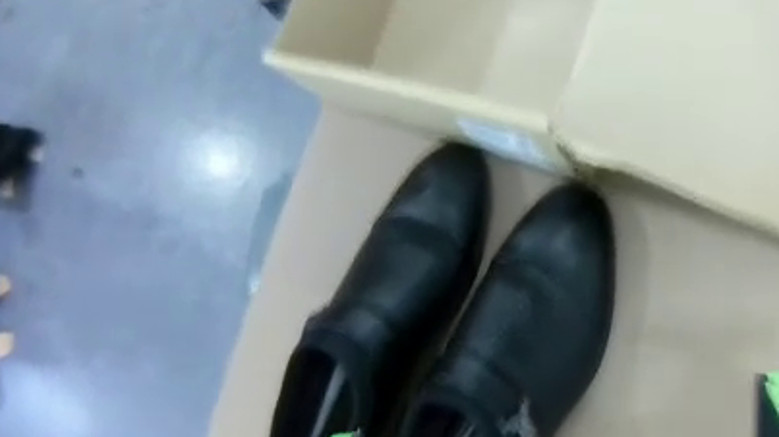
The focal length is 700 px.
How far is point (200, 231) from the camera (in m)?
1.794
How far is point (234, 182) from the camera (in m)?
1.766
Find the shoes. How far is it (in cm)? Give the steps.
Location: (466, 349)
Opposite edges: (445, 346), (565, 418)
Apparent size = √((565 − 445)² + (418 − 346)²) = 140 px
Physical size ≈ 8.7 cm
Depth = focal length × physical size / apparent size = 700 × 8.7 / 140 = 43.5 cm
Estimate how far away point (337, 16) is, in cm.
50.1
